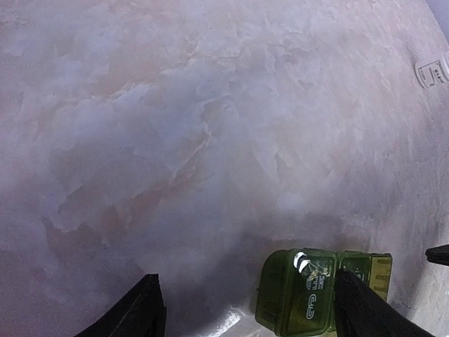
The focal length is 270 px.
Relative to where the hand is now, is the bottle at pixel (441, 68) left or right?
=> Right.
how far ahead along the gripper direction is the bottle at pixel (441, 68)
=> 18.2cm.
you need to point at the bottle at pixel (441, 68) - up or down in your camera picture?
=> Up.
